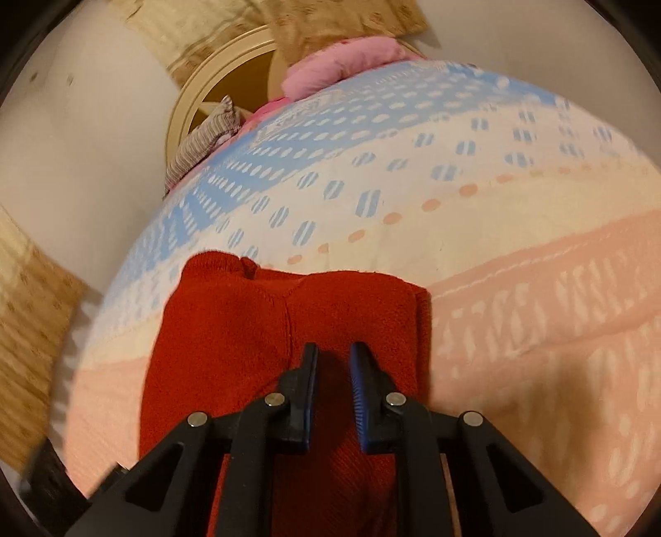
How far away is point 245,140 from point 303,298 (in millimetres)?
892

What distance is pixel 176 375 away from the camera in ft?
0.440

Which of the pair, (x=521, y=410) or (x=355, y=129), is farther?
(x=355, y=129)

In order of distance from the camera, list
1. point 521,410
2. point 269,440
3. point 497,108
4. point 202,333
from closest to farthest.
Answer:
point 269,440 → point 521,410 → point 202,333 → point 497,108

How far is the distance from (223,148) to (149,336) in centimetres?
105.5

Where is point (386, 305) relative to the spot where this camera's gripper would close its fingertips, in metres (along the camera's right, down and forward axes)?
(0.026, -0.026, -0.005)

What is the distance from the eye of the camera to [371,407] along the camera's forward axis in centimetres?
7.3

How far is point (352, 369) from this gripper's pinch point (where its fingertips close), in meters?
0.037

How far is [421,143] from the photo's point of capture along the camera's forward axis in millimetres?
240

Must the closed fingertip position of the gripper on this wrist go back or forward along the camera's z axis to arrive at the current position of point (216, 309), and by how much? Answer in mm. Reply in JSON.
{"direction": "forward", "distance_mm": 28}

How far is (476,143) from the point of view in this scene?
7.90 inches

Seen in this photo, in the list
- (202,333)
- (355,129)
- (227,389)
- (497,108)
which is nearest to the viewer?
(227,389)

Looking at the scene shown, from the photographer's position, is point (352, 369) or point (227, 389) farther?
point (227, 389)

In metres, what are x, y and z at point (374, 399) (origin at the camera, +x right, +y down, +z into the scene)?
(0.013, 0.038, 0.076)

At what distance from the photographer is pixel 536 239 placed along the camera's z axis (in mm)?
122

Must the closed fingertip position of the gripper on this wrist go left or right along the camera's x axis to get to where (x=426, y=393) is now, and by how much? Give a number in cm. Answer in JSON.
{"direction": "right", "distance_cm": 4.6}

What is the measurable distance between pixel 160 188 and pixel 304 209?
213.5 centimetres

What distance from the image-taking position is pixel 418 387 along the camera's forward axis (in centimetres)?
11.7

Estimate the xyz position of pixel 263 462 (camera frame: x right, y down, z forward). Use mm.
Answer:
(-17, 44, 49)

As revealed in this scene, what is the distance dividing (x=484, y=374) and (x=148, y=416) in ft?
0.688

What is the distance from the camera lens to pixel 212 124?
3.773 ft

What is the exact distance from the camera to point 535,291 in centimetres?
10.7

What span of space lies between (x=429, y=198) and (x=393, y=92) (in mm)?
404

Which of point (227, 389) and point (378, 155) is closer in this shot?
point (227, 389)

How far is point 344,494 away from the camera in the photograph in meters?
0.078

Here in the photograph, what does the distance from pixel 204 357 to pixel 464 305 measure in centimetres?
15.4

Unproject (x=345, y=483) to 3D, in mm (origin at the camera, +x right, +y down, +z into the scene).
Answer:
(5, 81, 79)
